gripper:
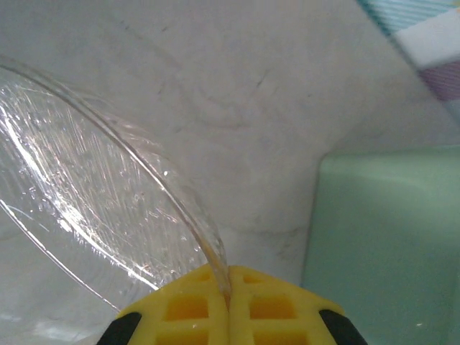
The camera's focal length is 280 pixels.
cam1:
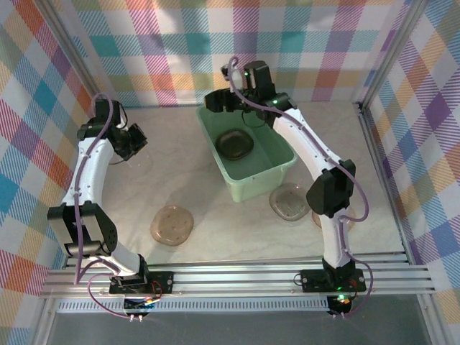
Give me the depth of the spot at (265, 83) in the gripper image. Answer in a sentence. The image puts the spot at (265, 83) in the gripper image at a depth of 13.0 inches.
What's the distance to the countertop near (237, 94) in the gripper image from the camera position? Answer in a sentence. From where the picture was taken, the countertop near (237, 94) in the gripper image is about 12.3 inches away.
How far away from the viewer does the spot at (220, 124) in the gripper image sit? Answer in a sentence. Measured from the camera, the spot at (220, 124) in the gripper image is 12.1 inches away.
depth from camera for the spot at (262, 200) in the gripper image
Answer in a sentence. The distance from the camera to the spot at (262, 200) in the gripper image is 13.3 inches.
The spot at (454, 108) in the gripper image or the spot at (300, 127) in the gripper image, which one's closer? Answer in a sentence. The nearer to the camera, of the spot at (300, 127) in the gripper image and the spot at (454, 108) in the gripper image, is the spot at (300, 127) in the gripper image.
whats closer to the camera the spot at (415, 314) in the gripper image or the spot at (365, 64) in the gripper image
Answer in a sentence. Comparing the spot at (415, 314) in the gripper image with the spot at (365, 64) in the gripper image, the nearer to the camera is the spot at (415, 314) in the gripper image.
